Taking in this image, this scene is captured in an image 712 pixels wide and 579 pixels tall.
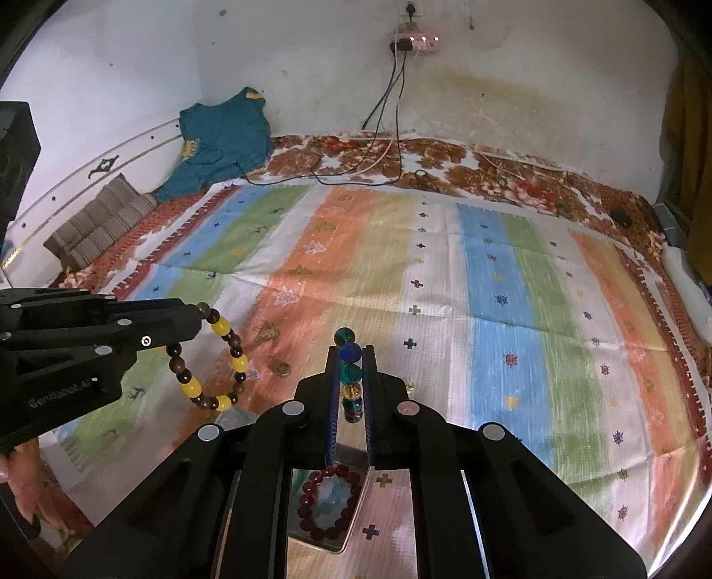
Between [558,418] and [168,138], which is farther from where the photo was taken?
[168,138]

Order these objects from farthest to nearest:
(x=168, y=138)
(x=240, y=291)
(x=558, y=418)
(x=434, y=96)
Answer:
(x=168, y=138), (x=434, y=96), (x=240, y=291), (x=558, y=418)

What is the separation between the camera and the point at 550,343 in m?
0.328

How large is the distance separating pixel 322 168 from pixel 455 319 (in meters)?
0.653

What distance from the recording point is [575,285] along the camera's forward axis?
42.0 cm

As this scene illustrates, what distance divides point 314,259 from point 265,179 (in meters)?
0.468

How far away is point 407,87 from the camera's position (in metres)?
0.767

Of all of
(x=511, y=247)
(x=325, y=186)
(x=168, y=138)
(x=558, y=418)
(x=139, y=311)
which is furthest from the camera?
(x=168, y=138)

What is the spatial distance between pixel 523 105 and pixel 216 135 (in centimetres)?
114.8

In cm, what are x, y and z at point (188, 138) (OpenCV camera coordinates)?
(-69.6, -63.6, 85.8)

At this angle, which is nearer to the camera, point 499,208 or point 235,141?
point 499,208

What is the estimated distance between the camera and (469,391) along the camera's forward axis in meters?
0.289

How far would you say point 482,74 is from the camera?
25.39 inches

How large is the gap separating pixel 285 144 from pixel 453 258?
821 millimetres

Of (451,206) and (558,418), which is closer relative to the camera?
(558,418)

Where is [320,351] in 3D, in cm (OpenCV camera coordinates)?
(-4.4, 7.6, 34.1)

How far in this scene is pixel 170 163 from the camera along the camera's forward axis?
0.869 m

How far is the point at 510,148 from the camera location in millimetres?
792

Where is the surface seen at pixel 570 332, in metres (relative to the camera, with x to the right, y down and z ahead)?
(0.349, 0.068, 0.340)

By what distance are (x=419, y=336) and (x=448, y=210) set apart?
0.384 meters

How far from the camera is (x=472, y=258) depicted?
18.70 inches

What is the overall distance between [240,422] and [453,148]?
96.9 centimetres

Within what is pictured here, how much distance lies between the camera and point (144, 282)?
439 millimetres
